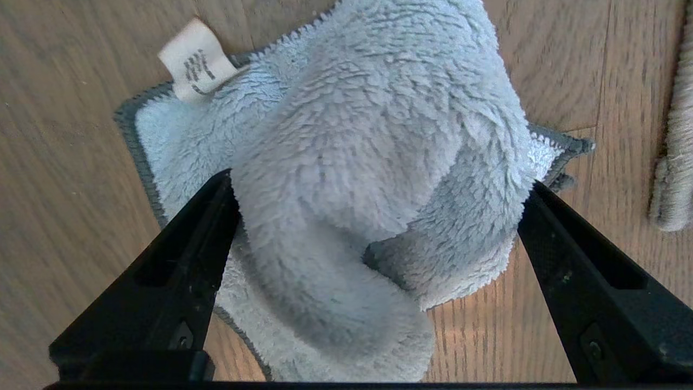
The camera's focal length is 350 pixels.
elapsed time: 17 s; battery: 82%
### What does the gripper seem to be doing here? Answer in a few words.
Picking up or folding a cloth

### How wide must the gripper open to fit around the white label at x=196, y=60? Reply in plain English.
I'd estimate 2 cm.

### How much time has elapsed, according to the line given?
The elapsed time is 17 seconds.

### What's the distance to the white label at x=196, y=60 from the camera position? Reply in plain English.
The white label at x=196, y=60 sits about 11 cm away.

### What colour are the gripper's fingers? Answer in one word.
Black

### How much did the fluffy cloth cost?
The photo doesn't show what the cloth cost, so I can't tell.

